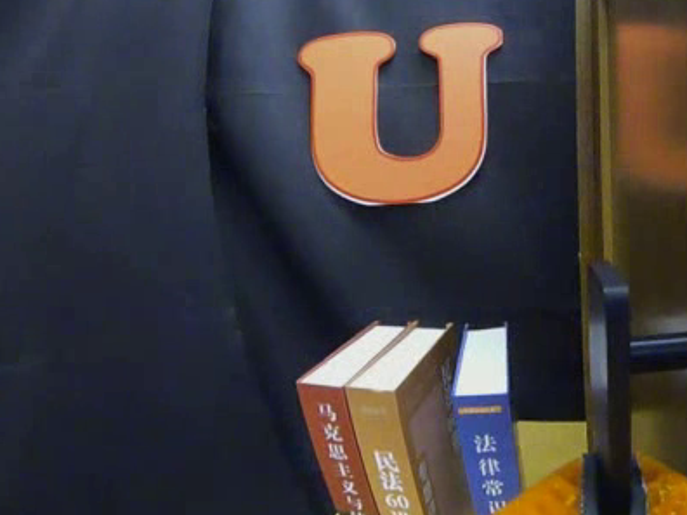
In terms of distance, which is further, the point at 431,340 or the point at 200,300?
the point at 200,300

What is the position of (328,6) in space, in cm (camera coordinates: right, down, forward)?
(-5.9, -42.1, 78.8)

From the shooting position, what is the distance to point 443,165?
0.757 meters

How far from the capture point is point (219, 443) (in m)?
0.845

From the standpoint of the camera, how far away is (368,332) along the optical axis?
0.516 meters

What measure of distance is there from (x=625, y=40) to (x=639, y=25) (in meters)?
0.030

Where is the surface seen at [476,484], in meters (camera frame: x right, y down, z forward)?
(0.082, 0.194, 0.382)

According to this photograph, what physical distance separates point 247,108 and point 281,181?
13.9 cm

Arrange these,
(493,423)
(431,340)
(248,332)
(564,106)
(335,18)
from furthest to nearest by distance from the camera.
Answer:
(248,332), (335,18), (564,106), (431,340), (493,423)

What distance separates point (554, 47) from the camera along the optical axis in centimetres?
66.7

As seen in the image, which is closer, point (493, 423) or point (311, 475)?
point (493, 423)

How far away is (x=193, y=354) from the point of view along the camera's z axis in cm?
81.9

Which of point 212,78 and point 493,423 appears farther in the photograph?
point 212,78

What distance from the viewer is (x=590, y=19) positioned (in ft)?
0.949

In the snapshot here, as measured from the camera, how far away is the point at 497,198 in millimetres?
741

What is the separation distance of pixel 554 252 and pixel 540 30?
356 millimetres

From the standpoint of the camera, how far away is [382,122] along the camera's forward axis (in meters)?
0.790

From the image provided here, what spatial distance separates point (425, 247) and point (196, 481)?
557 mm

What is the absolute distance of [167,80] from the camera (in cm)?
76.0

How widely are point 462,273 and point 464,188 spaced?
138 millimetres

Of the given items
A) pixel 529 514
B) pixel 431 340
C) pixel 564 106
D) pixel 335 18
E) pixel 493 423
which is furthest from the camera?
pixel 335 18

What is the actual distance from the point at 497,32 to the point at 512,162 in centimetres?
21.0

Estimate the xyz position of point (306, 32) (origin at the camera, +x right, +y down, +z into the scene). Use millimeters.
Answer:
(-88, -378, 807)
